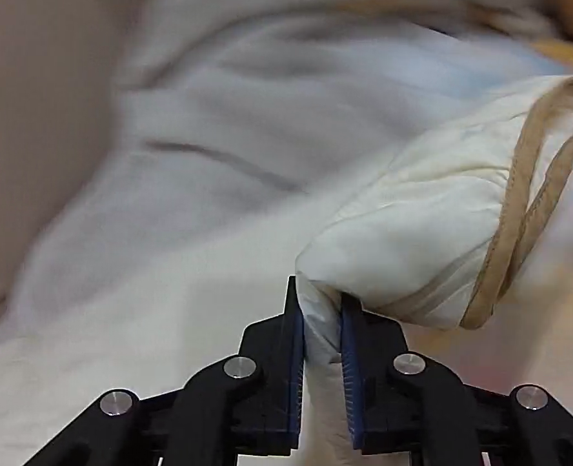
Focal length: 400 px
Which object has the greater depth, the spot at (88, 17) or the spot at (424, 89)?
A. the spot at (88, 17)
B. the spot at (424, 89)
A. the spot at (88, 17)
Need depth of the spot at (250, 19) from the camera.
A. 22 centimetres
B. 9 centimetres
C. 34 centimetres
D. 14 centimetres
A. 22 centimetres
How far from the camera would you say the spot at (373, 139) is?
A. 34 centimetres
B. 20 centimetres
B. 20 centimetres
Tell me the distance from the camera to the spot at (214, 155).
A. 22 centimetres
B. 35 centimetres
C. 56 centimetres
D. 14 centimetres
A. 22 centimetres
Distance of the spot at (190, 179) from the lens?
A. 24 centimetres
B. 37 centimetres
A. 24 centimetres
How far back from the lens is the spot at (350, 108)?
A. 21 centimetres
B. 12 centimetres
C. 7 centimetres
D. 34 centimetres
A. 21 centimetres
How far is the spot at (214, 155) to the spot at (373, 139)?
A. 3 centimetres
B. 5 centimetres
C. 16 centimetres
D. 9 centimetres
D. 9 centimetres
